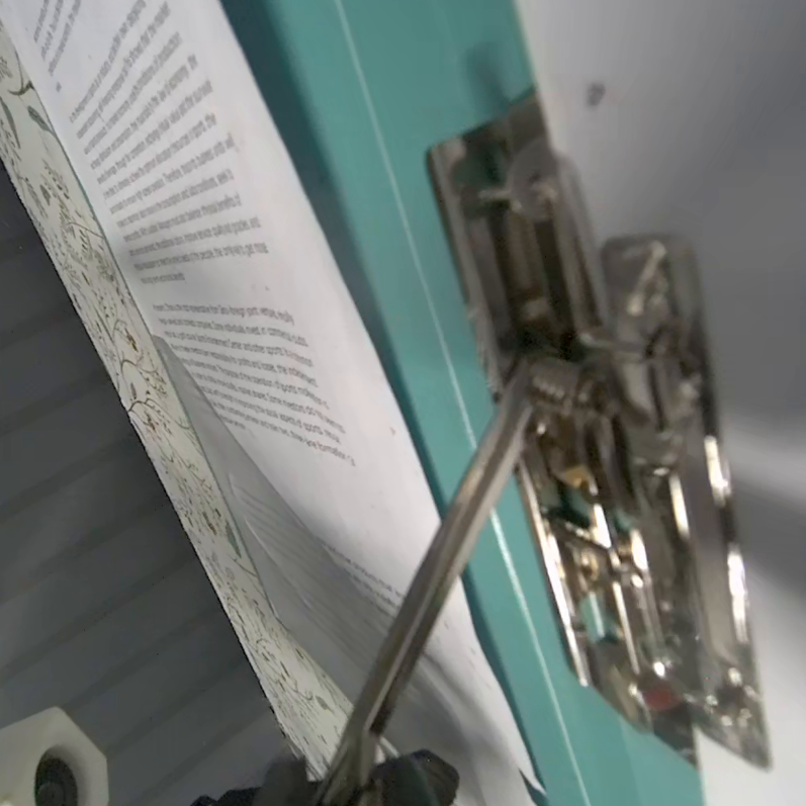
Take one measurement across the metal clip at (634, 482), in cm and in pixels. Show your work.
Actual span ~ 8.7 cm
Opposite edges: (530, 97), (702, 733)
Apparent span = sqrt((702 - 530)**2 + (733 - 97)**2) = 659 px
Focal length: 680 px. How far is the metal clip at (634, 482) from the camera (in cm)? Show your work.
Depth = focal length * actual span / apparent span = 680 * 8.7 / 659 = 9.0 cm
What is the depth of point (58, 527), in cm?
56.2
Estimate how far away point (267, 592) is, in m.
0.37
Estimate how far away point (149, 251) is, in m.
0.25
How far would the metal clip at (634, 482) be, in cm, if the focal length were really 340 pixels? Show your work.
Depth = focal length * actual span / apparent span = 340 * 8.7 / 659 = 4.5 cm
